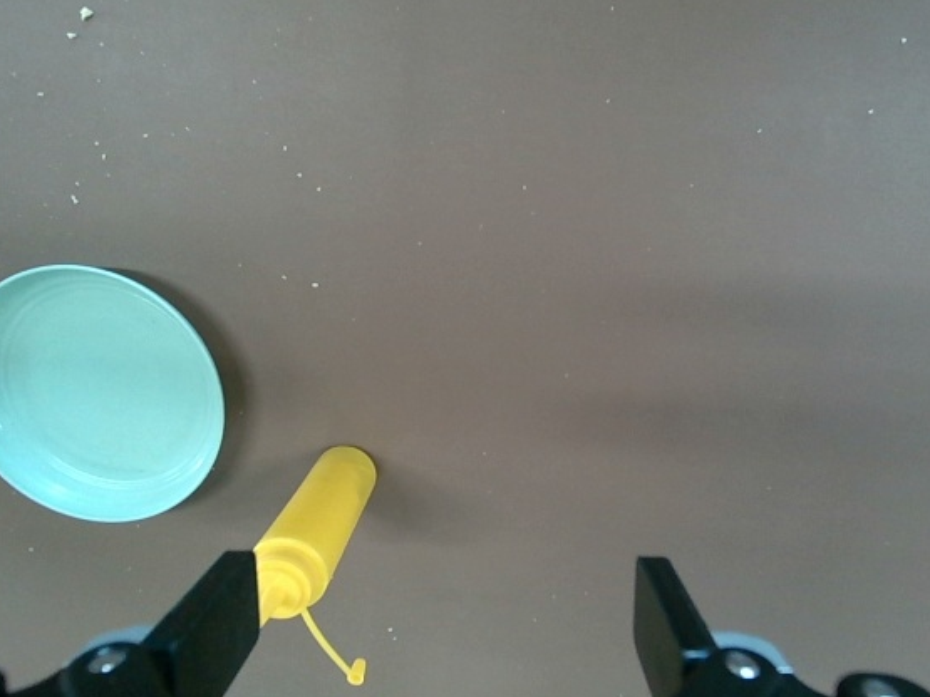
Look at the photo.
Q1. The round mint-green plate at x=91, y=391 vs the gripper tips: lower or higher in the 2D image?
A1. Higher.

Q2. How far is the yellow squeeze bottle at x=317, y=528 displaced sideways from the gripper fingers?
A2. Left 3.8 in.

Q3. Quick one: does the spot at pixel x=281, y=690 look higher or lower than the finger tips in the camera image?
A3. Lower.

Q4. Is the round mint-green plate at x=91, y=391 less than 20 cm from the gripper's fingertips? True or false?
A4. False.

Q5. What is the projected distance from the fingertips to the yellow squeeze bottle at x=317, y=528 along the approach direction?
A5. 8.8 in.

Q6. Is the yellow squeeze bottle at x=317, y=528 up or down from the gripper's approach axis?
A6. Down.

